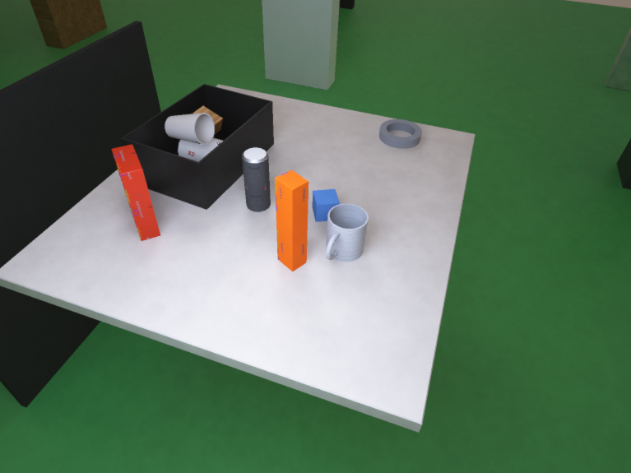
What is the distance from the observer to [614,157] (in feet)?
8.02

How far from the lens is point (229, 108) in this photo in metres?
1.17

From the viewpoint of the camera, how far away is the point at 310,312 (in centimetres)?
79.3

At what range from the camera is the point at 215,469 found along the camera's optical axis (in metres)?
1.24

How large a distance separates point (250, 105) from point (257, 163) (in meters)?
0.31

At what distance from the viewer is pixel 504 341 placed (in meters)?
1.57

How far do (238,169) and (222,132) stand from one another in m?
0.21

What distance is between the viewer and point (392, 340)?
0.76 metres

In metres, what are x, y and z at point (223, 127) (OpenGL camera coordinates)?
(-0.248, 0.292, -1.220)

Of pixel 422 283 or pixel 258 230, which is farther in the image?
pixel 258 230

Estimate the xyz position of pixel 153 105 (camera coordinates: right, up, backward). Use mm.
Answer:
(-554, 447, -1547)

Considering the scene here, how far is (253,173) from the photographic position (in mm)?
909

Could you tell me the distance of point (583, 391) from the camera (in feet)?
4.72

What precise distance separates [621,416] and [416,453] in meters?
0.65

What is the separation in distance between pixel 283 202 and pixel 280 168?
1.178ft

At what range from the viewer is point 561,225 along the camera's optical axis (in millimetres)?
2021

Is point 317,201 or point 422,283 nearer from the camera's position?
point 422,283

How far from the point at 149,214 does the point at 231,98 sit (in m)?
0.42

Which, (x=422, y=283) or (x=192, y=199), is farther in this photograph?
(x=192, y=199)

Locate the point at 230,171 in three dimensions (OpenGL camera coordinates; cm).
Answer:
(-19.2, 14.7, -102.6)

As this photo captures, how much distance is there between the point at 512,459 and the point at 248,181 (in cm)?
107.1
